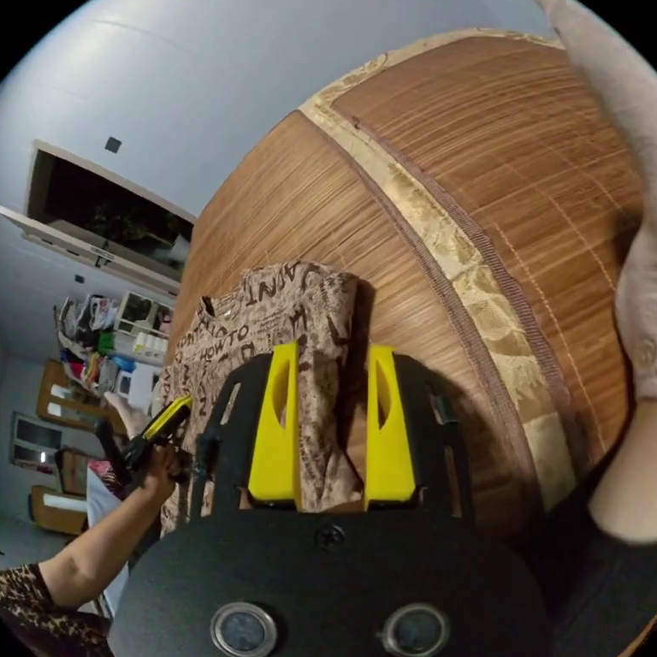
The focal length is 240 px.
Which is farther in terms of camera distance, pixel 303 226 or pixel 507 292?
pixel 303 226

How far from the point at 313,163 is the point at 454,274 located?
42.5 centimetres

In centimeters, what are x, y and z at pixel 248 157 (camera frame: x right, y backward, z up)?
(-37.7, -95.9, 81.2)

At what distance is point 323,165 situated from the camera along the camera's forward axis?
1.375 feet

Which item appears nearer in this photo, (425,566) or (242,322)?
(425,566)

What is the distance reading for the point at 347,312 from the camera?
0.228 metres

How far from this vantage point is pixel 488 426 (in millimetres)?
134

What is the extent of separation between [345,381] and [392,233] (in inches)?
6.48

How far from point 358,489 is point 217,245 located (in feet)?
2.422

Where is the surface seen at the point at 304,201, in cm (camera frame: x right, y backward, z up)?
(-4.5, -40.7, 23.0)

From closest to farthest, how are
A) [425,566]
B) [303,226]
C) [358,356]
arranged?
[425,566] → [358,356] → [303,226]

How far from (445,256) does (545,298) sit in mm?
94

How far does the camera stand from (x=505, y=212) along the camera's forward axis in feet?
0.562

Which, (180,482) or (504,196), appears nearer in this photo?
(504,196)

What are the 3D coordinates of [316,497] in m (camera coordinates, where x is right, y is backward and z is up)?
(-0.013, -0.182, -0.151)

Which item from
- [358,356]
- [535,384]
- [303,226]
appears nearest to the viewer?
[535,384]

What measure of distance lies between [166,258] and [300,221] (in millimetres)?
3338

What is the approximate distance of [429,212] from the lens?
22.6 centimetres

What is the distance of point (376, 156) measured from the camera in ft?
1.057

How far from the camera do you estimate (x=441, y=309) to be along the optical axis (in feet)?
0.610

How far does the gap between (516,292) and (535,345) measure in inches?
1.69

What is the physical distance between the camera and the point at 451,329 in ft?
0.574

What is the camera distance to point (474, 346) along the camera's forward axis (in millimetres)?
159
